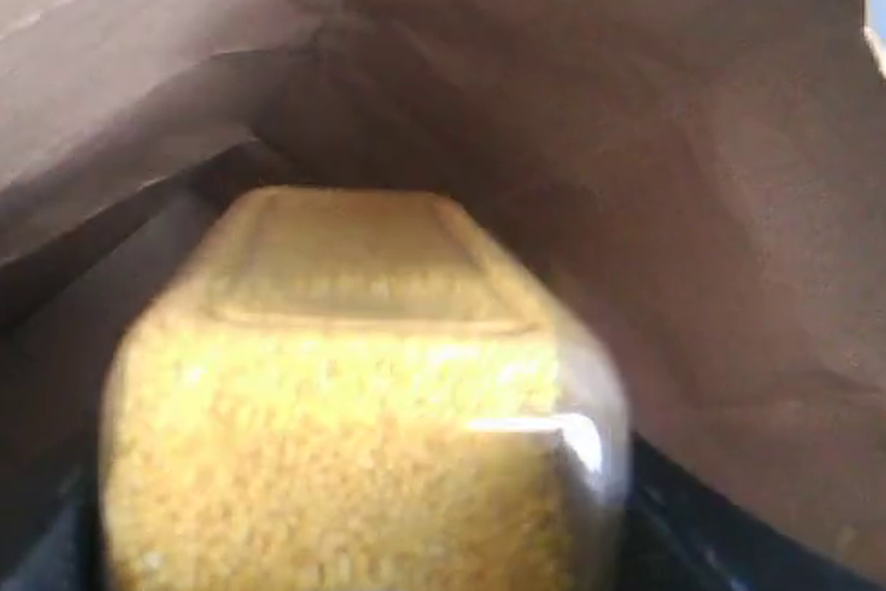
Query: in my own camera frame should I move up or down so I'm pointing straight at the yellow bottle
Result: Up
